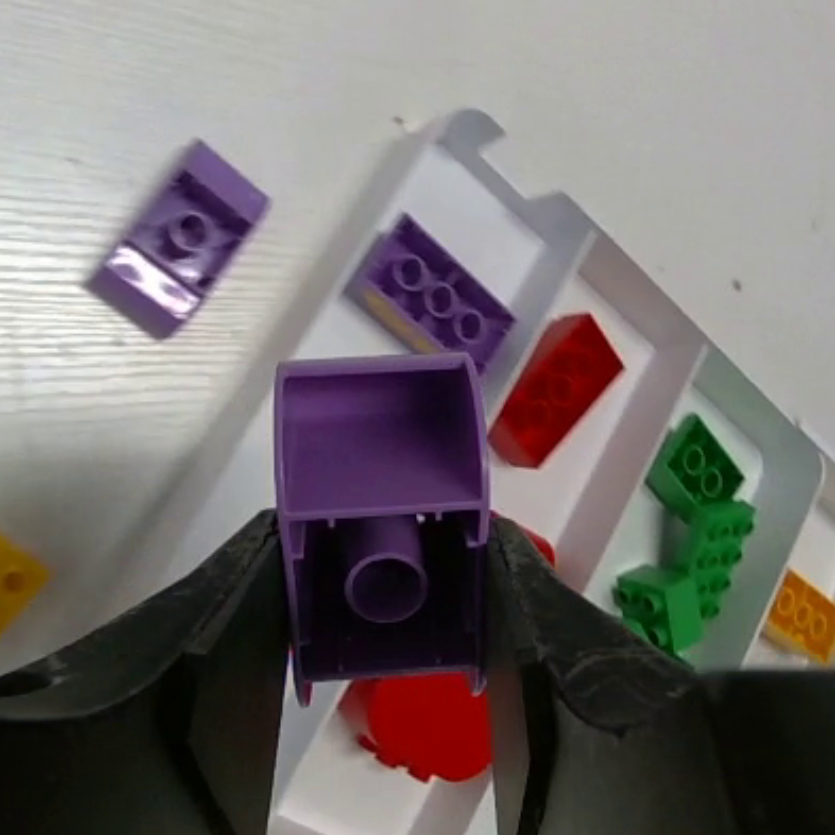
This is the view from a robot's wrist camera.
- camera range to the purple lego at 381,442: 13.6 centimetres
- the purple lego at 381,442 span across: 3.2 centimetres
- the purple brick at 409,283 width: 3.7 centimetres
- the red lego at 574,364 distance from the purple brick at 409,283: 8.5 centimetres
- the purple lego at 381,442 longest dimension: 5.2 centimetres
